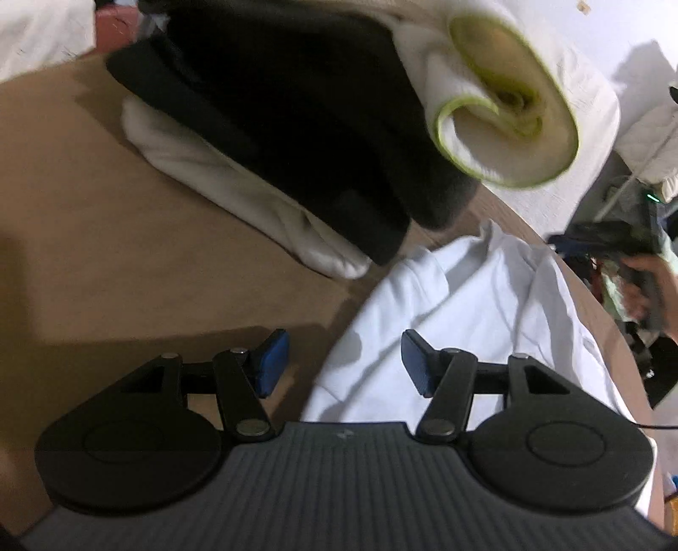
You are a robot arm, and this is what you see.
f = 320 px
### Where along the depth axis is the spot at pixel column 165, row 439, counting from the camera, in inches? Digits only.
2.1

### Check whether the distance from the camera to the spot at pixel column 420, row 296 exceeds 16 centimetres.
Yes

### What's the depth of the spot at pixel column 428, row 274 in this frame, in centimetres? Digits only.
24.2

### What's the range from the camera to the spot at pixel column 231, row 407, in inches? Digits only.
2.8

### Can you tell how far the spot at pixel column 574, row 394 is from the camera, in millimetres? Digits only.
63

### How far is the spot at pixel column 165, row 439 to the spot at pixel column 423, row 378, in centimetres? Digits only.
9.4

